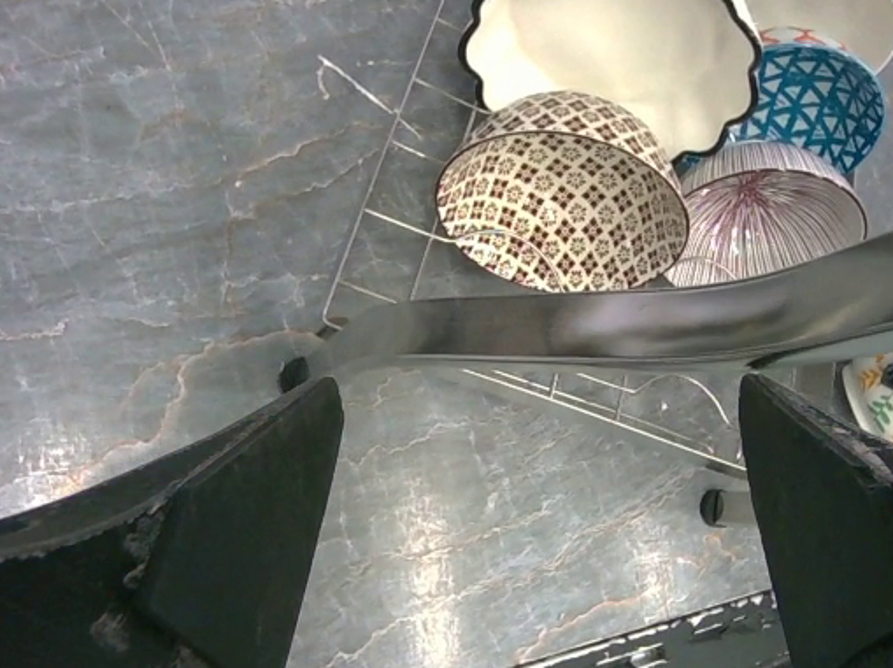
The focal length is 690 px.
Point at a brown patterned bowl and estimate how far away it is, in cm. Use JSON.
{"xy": [558, 197], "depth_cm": 35.1}
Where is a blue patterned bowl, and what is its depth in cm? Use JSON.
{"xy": [823, 106], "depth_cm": 37.4}
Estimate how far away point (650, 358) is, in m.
0.155
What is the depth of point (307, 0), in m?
0.374
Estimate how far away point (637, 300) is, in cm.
16.6
